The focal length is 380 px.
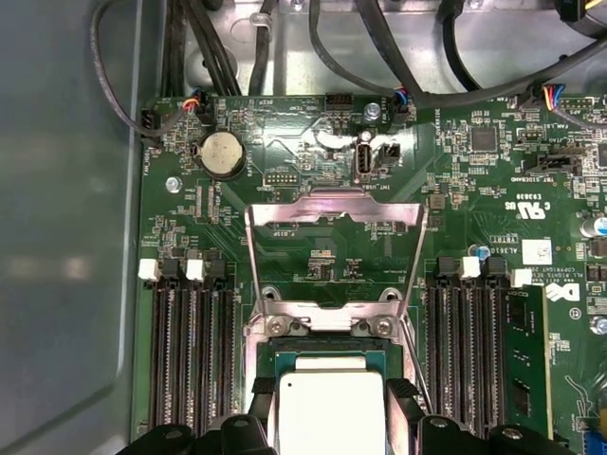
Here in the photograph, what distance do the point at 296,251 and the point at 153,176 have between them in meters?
0.078

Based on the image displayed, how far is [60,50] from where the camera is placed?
12.6 centimetres

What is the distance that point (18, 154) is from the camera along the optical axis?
10.9 centimetres

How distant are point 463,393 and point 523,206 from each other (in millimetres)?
89

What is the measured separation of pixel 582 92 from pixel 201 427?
0.245 m

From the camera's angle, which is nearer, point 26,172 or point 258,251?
point 26,172

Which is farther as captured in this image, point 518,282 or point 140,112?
point 140,112

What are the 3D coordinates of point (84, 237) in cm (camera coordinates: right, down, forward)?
(-8.2, 0.2, 14.1)

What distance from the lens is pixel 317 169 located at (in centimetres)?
17.7

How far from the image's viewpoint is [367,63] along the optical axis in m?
0.195

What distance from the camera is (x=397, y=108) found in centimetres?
16.3

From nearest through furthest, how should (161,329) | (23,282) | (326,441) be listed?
(23,282), (326,441), (161,329)

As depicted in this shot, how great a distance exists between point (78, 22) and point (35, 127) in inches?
1.93

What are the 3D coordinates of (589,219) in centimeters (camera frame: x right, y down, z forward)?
(12.9, -0.6, 16.7)

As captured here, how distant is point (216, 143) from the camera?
174mm

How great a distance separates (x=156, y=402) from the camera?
168mm

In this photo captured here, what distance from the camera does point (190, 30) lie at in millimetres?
201

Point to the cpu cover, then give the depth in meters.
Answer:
[332,200], 0.125 meters
